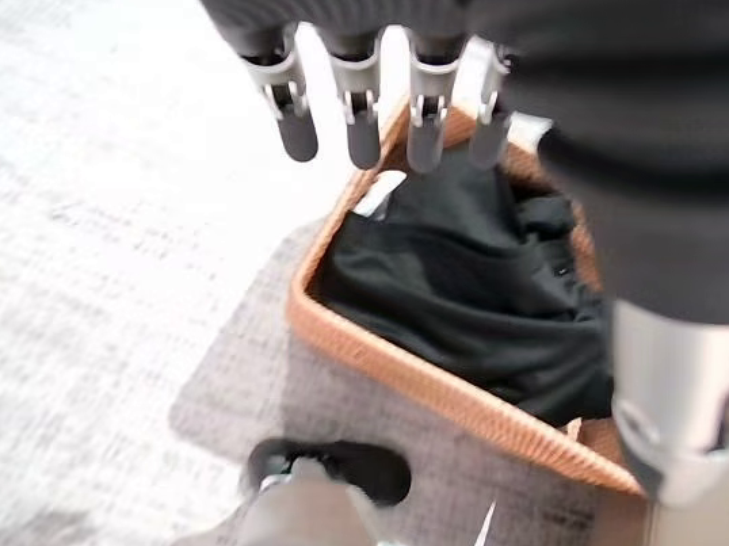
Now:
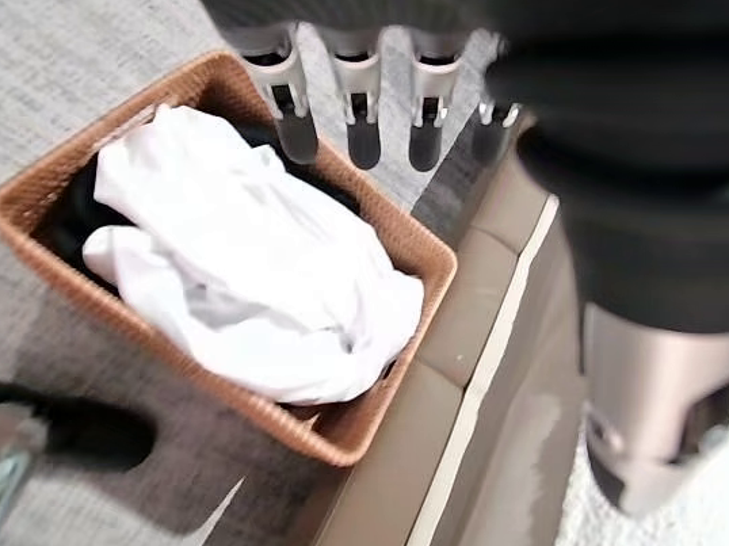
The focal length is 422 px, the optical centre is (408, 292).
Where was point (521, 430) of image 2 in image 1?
out of view
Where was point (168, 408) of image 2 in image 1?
[412, 439]
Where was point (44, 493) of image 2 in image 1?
hidden
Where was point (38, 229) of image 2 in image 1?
[316, 291]
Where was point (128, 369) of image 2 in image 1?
[370, 407]
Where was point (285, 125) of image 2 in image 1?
on the gripper
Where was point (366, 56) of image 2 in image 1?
on the gripper
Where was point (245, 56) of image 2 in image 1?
on the gripper
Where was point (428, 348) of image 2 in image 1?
hidden
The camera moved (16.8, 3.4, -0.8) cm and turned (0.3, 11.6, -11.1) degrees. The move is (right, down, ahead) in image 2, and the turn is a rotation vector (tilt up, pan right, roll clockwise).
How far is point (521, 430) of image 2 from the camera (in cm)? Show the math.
Match in image 1: out of view, so can't triangulate
Depth ≈ 45.9 cm
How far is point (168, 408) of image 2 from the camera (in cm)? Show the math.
Match in image 1: (412, 439)
Lens distortion: small
Without the rotation = (412, 439) rotated by (-0.3, -11.6, 11.1) degrees = (296, 435)
Shift in x = 296 - 168 = 128 px
Pixels from centre = 296 - 408 = -112 px
Depth = (focal length * move right - pixels from centre * move ahead) / shift = (422 * 16.8 - (-112) * (-0.8)) / 128 = (7089.6 - 89.6) / 128 = 7000 / 128 = 54.7 cm
